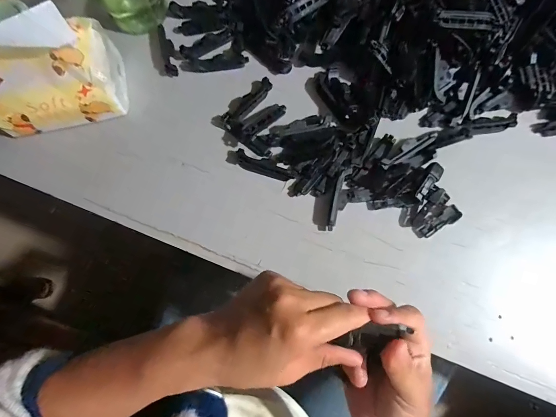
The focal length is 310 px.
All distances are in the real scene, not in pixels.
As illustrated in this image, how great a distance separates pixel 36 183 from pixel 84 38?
216mm

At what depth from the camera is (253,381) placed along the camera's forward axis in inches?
8.59

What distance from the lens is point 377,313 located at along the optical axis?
224 millimetres

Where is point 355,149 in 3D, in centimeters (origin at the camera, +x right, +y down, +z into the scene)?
(9.1, -7.0, 36.8)

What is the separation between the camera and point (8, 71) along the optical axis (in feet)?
1.10

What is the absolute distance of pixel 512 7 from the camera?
0.34 m

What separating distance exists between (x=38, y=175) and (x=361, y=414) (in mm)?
488

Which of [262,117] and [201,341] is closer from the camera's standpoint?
[201,341]

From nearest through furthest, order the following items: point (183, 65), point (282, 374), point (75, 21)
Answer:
point (282, 374) → point (75, 21) → point (183, 65)

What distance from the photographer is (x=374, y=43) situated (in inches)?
14.20

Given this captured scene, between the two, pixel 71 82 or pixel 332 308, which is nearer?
pixel 332 308

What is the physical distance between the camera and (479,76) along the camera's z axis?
0.36 metres

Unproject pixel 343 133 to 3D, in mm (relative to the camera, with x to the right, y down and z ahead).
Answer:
(78, -89, 371)

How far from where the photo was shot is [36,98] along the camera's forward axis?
1.163 feet

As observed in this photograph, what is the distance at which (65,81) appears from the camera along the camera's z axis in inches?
13.81

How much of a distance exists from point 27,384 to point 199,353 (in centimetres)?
14.2

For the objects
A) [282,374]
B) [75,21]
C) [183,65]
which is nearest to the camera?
[282,374]

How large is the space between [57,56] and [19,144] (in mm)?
139

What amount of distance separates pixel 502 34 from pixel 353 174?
0.22 m

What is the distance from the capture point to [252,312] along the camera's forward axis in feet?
0.70

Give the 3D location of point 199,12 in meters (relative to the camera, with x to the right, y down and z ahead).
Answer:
(-0.104, -0.262, 0.418)

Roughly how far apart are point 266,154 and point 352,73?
0.15 meters

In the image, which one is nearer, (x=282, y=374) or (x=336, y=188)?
(x=282, y=374)
